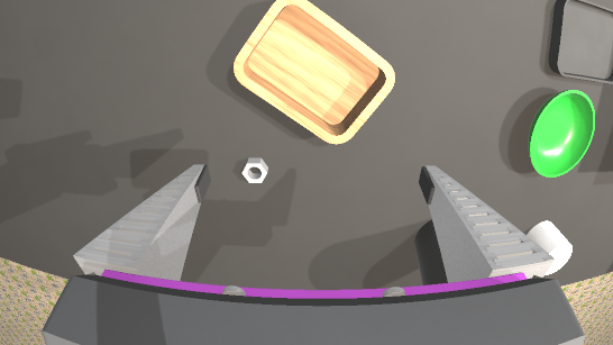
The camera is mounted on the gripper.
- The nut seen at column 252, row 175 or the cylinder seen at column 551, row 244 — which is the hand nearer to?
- The nut
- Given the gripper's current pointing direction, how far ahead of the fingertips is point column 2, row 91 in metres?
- Approximately 0.133 m
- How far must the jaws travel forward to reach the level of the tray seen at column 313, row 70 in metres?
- Approximately 0.142 m
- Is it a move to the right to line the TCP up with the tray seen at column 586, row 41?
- Yep
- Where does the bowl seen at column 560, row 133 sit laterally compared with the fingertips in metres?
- Right 0.258 m
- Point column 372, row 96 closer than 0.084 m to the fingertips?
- Nope
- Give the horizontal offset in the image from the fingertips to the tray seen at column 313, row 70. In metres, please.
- Left 0.001 m
